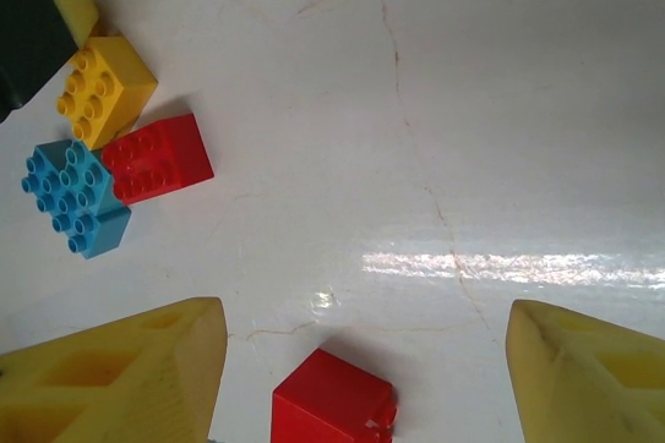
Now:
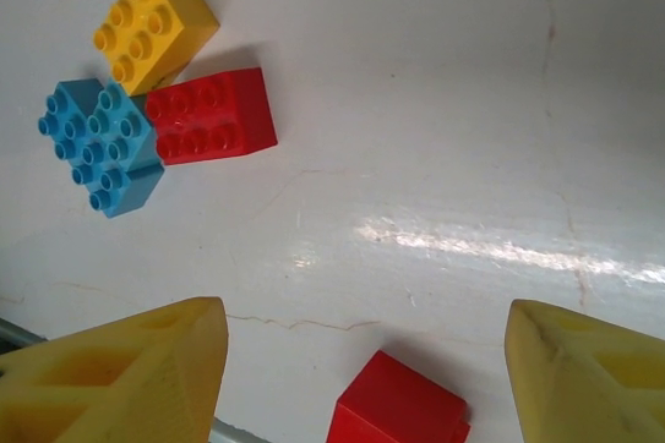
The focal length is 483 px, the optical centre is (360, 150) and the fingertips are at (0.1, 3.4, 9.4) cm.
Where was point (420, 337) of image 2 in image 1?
[347, 330]
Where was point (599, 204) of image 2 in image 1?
[458, 194]
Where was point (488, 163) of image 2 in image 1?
[371, 171]
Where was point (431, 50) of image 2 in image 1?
[314, 83]
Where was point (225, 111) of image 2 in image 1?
[162, 153]
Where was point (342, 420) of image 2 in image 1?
[279, 409]
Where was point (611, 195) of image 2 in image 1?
[465, 184]
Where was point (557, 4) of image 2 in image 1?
[397, 34]
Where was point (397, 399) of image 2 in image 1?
[329, 387]
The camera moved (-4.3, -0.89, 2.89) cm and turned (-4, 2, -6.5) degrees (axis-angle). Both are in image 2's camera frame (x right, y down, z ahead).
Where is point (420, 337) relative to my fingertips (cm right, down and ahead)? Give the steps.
Match in image 1: (347, 330)
Lens distortion: small
Without the rotation = (347, 330) rotated by (4, -2, 6.5) degrees = (313, 289)
Shift in x = 313 - 420 = -107 px
Pixels from centre = 313 - 360 = -47 px
Depth = (focal length · move right - pixels from centre · move ahead) / shift = (483 · (-4.3) - (-47) · 2.89) / (-107) = (-2076.9 - (-135.83)) / (-107) = -1941.07 / (-107) = 18.1 cm
Right of the camera = (x - centre x) · depth / focal length = (420 - 360) · 18.1 / 483 = 2.2 cm
Down from the camera = (y - centre y) · depth / focal length = (337 - 150) · 18.1 / 483 = 7.0 cm
From the fingertips = (right, down, depth) - fingertips = (2.2, 7.0, 18.1) - (0.1, 3.4, 9.4) = (2.1, 3.6, 8.7) cm
Would the fingertips close on that exact spot? no
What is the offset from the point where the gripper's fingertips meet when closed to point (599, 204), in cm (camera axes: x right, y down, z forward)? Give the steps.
Match in image 1: (458, 194)
Lens distortion: small
Without the rotation = (458, 194) rotated by (4, -2, 6.5) degrees = (437, 170)
Shift in x = 437 - 599 = -162 px
Pixels from centre = 437 - 360 = 77 px
Depth = (focal length · move right - pixels from centre · move ahead) / shift = (483 · (-4.3) - 77 · 2.89) / (-162) = (-2076.9 - 222.53) / (-162) = -2299.43 / (-162) = 14.2 cm
Right of the camera = (x - centre x) · depth / focal length = (599 - 360) · 14.2 / 483 = 7.0 cm
Down from the camera = (y - centre y) · depth / focal length = (204 - 150) · 14.2 / 483 = 1.6 cm
From the fingertips = (right, down, depth) - fingertips = (7.0, 1.6, 14.2) - (0.1, 3.4, 9.4) = (6.9, -1.8, 4.8) cm
Would the fingertips close on that exact spot? no
